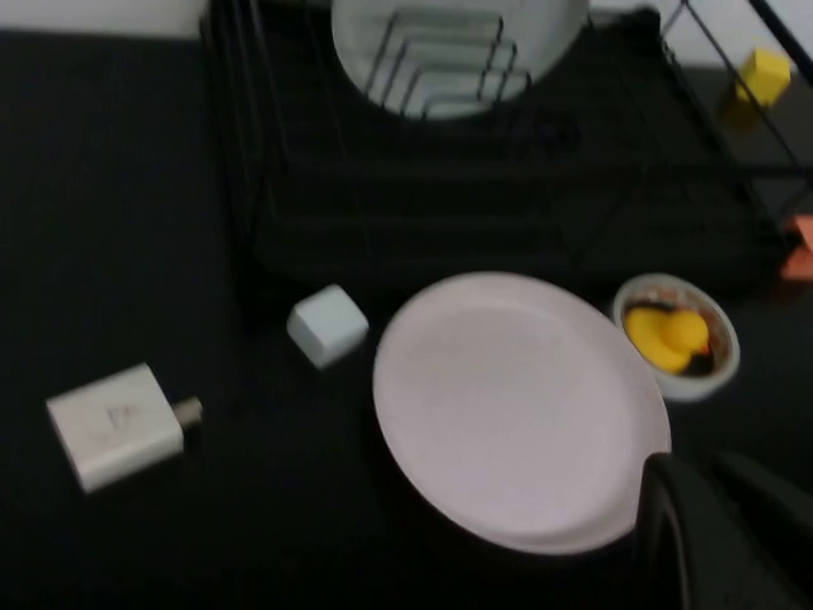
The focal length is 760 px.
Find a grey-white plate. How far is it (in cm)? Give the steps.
Pixel: (459, 51)
Edge pixels: (338, 59), (560, 59)
Size in the image = 560 − 338 = 222 px
Real size ≈ 16.6 cm
Depth = focal length × real size ÷ size in the image = 760 × 16.6 ÷ 222 = 56.8 cm
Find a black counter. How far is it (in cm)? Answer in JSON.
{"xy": [114, 229], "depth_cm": 49.9}
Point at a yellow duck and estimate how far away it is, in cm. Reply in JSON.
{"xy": [666, 336], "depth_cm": 51.0}
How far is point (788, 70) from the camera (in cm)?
74.0
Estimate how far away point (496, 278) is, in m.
0.52
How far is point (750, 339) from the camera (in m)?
0.57
